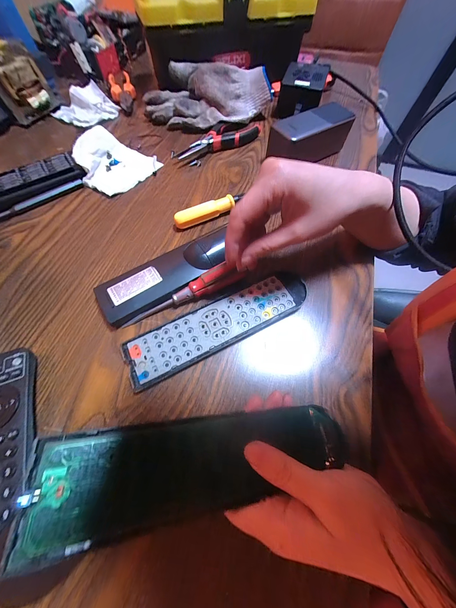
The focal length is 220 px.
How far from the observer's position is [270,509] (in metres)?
0.124

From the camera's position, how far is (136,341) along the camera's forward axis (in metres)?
0.209

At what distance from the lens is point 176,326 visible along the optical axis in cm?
21.8

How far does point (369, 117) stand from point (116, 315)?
1.923 ft

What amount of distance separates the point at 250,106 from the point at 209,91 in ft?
0.242

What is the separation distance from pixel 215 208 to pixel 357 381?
0.838 ft

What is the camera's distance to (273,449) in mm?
141

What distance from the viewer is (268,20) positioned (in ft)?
1.207

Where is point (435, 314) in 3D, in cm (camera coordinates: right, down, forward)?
(16.8, 0.8, 17.5)

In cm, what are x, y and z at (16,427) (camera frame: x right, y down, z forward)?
(-15.9, 9.2, 16.2)

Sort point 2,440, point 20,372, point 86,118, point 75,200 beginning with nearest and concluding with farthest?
1. point 2,440
2. point 20,372
3. point 75,200
4. point 86,118

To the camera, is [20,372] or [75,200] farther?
[75,200]

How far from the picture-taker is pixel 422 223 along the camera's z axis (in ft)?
0.758

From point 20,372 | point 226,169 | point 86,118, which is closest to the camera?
point 20,372

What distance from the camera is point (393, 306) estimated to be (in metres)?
0.444

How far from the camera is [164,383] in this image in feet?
0.654

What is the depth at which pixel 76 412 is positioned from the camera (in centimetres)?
18.6

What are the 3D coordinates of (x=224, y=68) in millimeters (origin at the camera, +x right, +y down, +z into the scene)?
(-7, -397, 364)

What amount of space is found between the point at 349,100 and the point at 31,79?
58.9cm

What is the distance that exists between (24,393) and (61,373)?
1.11 inches

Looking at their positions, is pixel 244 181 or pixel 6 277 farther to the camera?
pixel 244 181

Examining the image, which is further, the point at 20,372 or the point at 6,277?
the point at 6,277

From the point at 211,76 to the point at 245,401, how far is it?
0.498m
